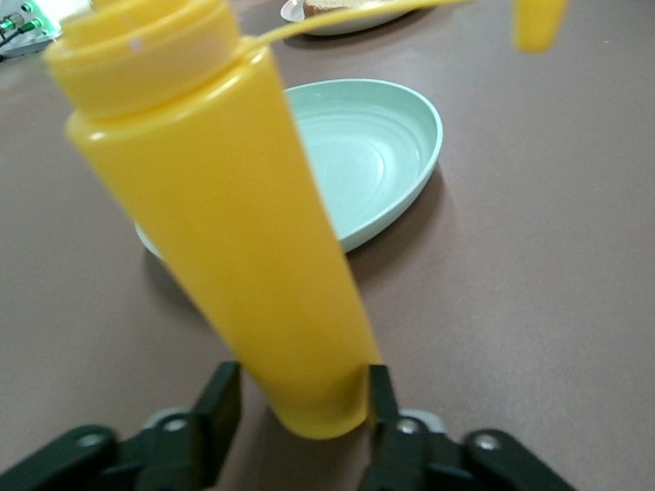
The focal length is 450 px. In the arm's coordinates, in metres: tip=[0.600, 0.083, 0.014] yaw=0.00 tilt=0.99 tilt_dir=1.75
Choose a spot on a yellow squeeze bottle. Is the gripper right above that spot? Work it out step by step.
Yellow squeeze bottle: at (181, 122)
Spot straight below the gripper: (307, 388)
Offset right in the picture ~ 0.010 m (measured in the arm's xy plane; from this camera angle, the point appears left of the landing spot)
Offset up in the picture ~ -0.006 m (measured in the arm's xy plane; from this camera angle, the point appears above the landing spot)
Picture right, in the arm's axes = (cos(yaw), sin(yaw)) = (cos(0.00), sin(0.00)) = (1.000, 0.000)
Picture up, in the arm's axes = (-sin(yaw), cos(yaw)) = (0.000, 1.000)
Move = offset right * picture right + offset up * picture up = 0.010 * (1.000, 0.000) + (-0.006) * (0.000, 1.000) = (0.010, -0.006) m
Target = tip + move = (0.600, 0.083) + (0.010, -0.006) = (0.610, 0.077) m
Distance to move = sqrt(0.010**2 + (-0.006)**2) = 0.012 m
Lined up (within 0.02 m)? 0.012 < 0.02, so yes
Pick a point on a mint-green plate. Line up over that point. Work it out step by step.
Mint-green plate: at (371, 132)
Spot straight below the gripper: (307, 388)
Offset right in the picture ~ 0.036 m
Offset up in the picture ~ 0.193 m
Picture right, in the arm's axes = (cos(yaw), sin(yaw)) = (cos(0.00), sin(0.00)) = (1.000, 0.000)
Picture up, in the arm's axes = (-sin(yaw), cos(yaw)) = (0.000, 1.000)
Move = offset right * picture right + offset up * picture up = 0.036 * (1.000, 0.000) + 0.193 * (0.000, 1.000) = (0.036, 0.193) m
Target = tip + move = (0.600, 0.083) + (0.036, 0.193) = (0.636, 0.276) m
Distance to move = sqrt(0.036**2 + 0.193**2) = 0.196 m
Lined up already (within 0.02 m)? 0.196 >= 0.02, so no
